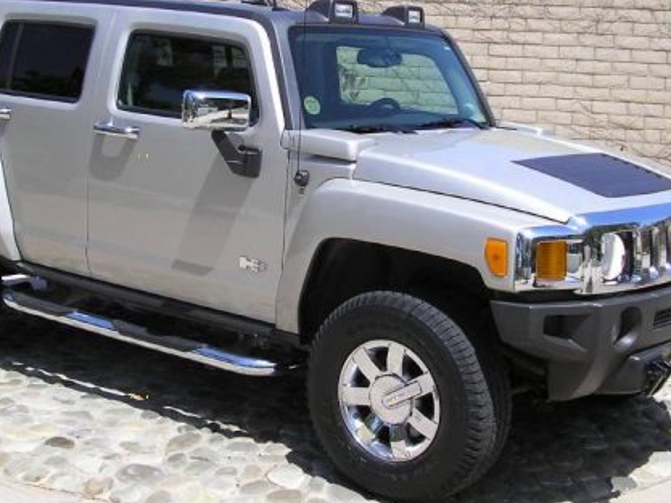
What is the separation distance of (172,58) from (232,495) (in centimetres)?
204

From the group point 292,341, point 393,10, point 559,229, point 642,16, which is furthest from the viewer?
point 642,16

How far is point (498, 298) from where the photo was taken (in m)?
3.93

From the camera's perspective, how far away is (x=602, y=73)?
12376mm

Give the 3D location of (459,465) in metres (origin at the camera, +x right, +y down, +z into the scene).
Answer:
(0.46, 0.80, 3.98)

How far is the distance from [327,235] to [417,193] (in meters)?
0.43

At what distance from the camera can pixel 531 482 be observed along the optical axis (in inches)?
180

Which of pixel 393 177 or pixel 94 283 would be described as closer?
pixel 393 177

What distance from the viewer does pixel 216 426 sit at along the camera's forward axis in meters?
5.00

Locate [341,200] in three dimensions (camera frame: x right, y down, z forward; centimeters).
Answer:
(3, -21, 423)

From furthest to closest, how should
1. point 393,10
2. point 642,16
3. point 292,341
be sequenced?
point 642,16 → point 393,10 → point 292,341

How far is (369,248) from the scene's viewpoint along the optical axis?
172 inches

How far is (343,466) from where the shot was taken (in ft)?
14.1

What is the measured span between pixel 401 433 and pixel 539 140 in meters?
1.65

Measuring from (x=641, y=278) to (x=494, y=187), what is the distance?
26.1 inches

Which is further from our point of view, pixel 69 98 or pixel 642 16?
pixel 642 16

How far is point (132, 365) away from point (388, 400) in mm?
2188

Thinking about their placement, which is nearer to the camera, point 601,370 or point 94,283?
point 601,370

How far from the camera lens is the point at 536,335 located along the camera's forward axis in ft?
12.5

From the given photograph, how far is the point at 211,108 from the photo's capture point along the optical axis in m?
4.33

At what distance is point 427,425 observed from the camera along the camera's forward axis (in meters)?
4.09

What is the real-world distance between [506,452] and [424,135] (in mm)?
1497

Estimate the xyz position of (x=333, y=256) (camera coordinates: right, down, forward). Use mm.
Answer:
(-7, 20, 4421)
